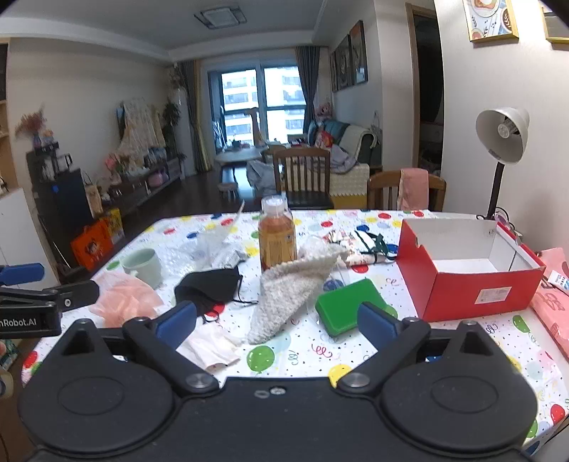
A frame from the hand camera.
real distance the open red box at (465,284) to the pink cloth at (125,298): 21.6 inches
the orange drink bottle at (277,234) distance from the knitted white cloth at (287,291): 3.7 inches
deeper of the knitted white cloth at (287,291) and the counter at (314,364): the knitted white cloth
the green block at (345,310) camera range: 15.5 inches
